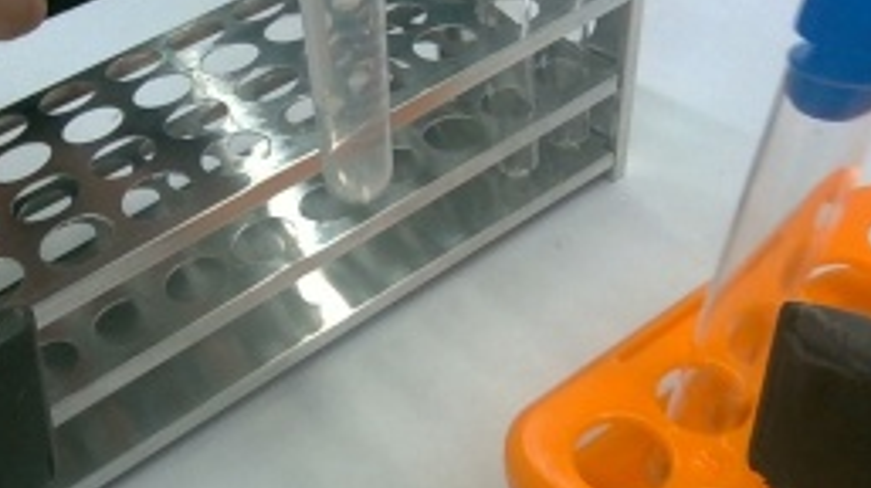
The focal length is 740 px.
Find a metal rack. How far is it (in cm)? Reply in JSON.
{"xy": [123, 208], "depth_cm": 18.6}
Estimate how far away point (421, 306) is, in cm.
24.3
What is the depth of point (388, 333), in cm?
23.8
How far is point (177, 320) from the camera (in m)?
0.20
